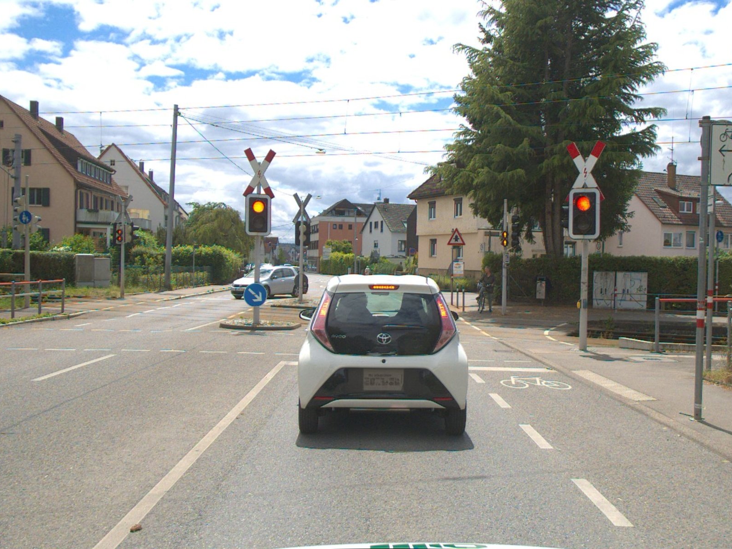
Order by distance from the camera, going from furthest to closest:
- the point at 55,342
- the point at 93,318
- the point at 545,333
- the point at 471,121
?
the point at 471,121, the point at 93,318, the point at 545,333, the point at 55,342

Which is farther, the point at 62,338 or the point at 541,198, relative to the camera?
the point at 541,198

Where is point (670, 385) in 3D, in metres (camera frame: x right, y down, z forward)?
(4.20, 1.46, 10.08)

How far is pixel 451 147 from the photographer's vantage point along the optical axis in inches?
1143

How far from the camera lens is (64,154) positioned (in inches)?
2318

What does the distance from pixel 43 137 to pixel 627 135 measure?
4642cm

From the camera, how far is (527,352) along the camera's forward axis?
48.5ft

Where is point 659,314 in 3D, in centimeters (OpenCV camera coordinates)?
(977, 128, 2425)

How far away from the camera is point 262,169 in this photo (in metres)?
19.0

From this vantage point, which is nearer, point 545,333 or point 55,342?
point 55,342

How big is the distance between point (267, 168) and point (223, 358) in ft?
24.6

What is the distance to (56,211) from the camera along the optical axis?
55.8 meters

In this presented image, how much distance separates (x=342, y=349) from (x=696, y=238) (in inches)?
2398

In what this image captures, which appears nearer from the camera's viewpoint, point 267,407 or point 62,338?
point 267,407

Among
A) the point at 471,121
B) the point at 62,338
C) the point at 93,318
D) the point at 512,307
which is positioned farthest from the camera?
the point at 471,121

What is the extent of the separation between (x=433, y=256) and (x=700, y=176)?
28232 millimetres

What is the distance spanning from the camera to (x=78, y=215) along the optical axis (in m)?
56.5

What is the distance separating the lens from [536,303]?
2974 cm

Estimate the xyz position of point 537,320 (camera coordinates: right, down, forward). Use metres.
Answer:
(5.87, 1.49, 25.14)

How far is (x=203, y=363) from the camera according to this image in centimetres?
1204

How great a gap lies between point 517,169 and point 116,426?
80.4 ft

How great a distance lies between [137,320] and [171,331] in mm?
4360

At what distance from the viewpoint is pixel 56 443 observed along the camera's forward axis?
649cm
